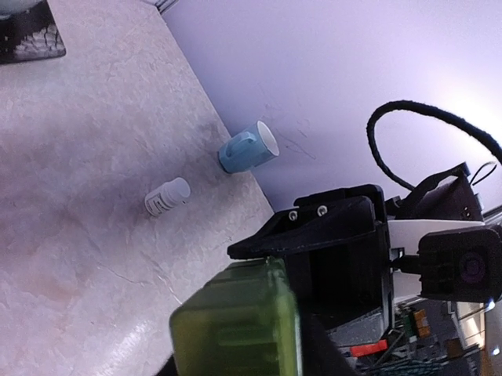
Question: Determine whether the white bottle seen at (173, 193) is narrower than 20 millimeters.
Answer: Nope

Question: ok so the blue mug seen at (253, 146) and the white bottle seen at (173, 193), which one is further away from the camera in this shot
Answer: The blue mug

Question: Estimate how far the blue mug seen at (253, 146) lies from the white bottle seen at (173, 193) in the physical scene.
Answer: 9.3 inches

